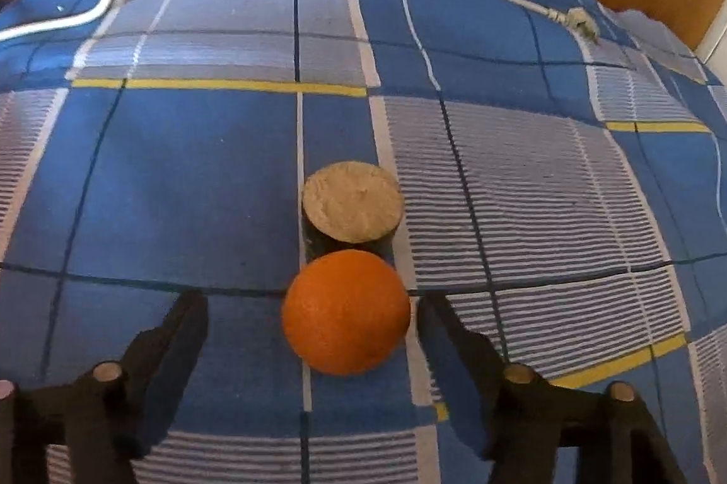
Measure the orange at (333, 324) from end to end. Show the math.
Physical size: about 3.7 cm
Edge pixels: (305, 360), (385, 263)
Apparent size = sqrt((385 - 305)^2 + (360 - 263)^2) = 126 px
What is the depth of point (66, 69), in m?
0.192
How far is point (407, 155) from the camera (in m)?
0.182
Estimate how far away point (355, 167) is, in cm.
14.3
